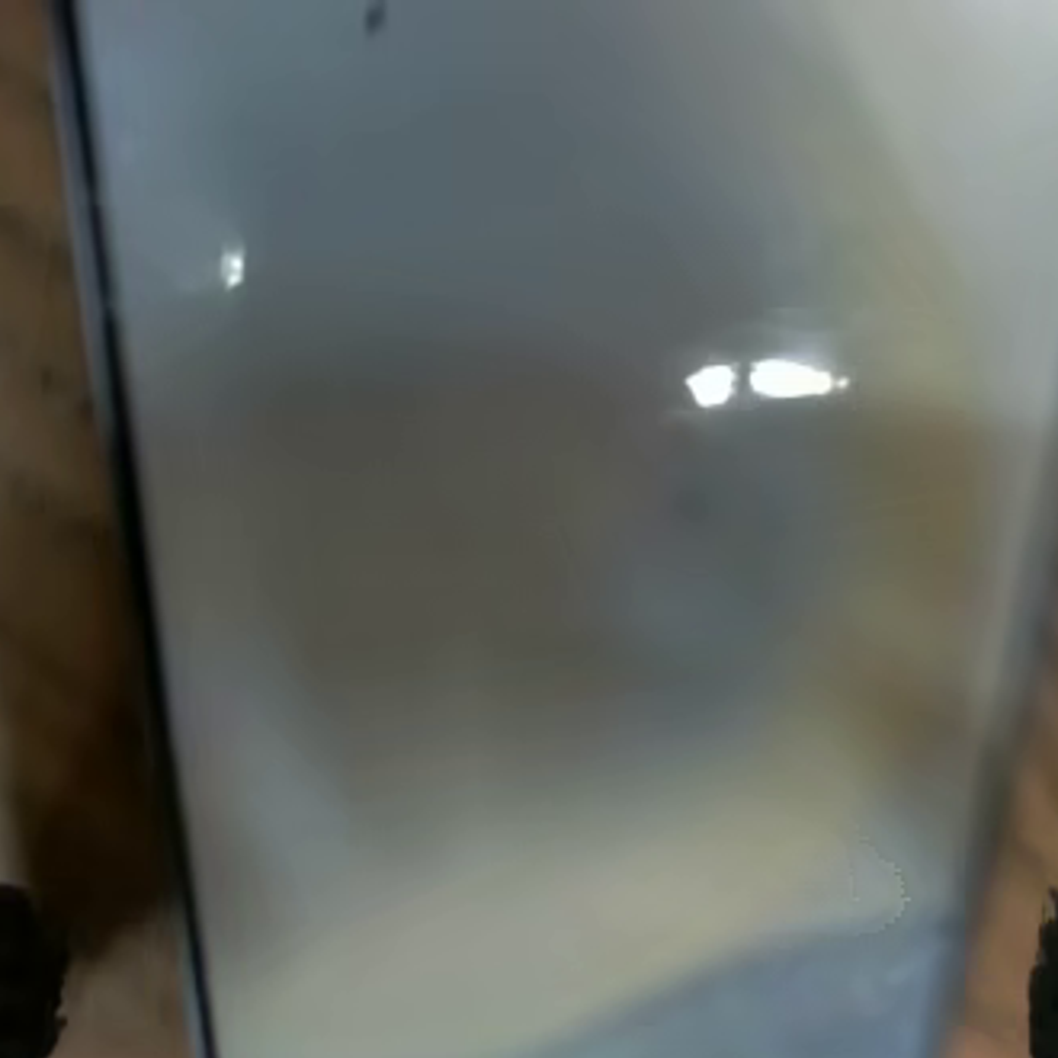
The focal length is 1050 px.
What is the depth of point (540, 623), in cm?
9.8
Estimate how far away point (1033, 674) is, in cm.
10.8
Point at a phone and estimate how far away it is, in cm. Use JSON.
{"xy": [601, 286], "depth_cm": 8.7}
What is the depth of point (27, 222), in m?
0.08
